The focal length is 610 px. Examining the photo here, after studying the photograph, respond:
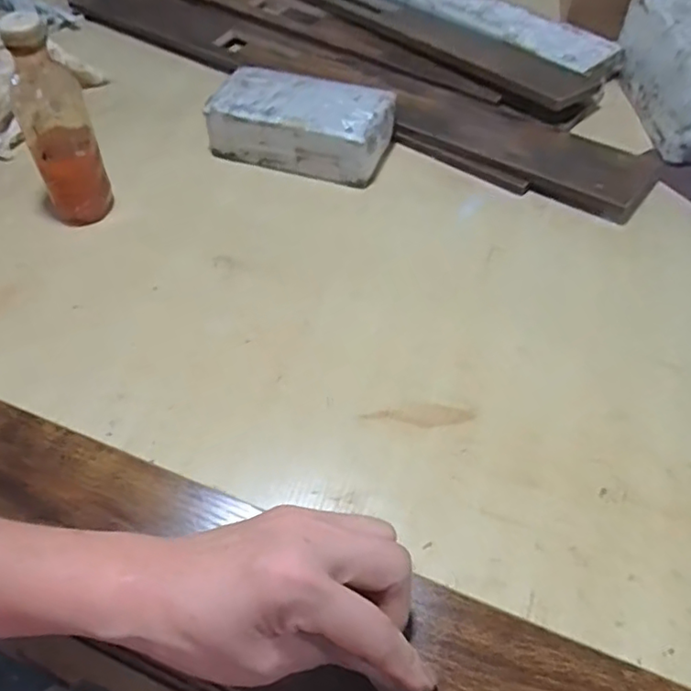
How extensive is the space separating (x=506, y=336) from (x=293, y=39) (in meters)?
0.53

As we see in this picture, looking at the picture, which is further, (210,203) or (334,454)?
(210,203)

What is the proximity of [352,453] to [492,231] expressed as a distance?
30.1 centimetres

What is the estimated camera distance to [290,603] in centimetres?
22.4

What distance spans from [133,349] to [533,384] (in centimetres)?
36.7

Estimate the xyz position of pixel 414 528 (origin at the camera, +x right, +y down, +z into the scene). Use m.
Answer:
(0.052, 0.142, 0.462)

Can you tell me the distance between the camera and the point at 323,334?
57.2cm

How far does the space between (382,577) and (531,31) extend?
2.631 ft

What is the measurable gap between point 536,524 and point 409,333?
20.1 cm

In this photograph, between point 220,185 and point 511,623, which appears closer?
point 511,623

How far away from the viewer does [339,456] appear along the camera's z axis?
0.49 m

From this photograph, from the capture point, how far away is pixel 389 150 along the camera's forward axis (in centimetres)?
75.1

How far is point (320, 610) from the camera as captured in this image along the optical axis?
227 mm

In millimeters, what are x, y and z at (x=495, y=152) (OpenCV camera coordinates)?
(161, -209, 716)

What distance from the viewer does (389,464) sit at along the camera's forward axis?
0.49 m

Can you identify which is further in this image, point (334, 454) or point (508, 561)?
point (334, 454)

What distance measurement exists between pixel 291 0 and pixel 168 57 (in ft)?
0.66

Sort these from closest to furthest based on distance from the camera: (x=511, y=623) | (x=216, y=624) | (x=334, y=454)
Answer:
(x=216, y=624), (x=511, y=623), (x=334, y=454)

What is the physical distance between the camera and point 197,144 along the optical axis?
77.5cm

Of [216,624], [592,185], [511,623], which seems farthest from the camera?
[592,185]

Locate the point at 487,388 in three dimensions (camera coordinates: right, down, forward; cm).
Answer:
(12.0, 3.9, 54.1)

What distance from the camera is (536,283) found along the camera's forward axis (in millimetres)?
625

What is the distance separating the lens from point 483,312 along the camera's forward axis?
0.59 m
